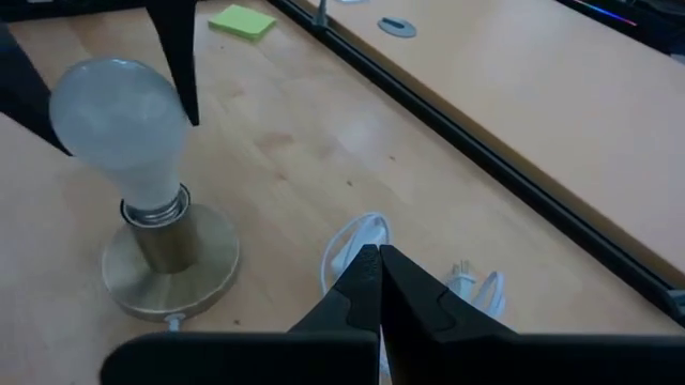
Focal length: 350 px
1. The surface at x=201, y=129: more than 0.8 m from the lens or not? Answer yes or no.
No
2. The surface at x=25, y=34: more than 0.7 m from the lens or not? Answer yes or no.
No
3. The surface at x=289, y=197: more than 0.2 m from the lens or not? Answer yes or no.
Yes
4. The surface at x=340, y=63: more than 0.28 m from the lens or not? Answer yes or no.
Yes
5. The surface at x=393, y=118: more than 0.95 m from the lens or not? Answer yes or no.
No
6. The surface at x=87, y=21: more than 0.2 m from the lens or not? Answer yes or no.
Yes
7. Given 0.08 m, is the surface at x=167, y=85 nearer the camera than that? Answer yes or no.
No
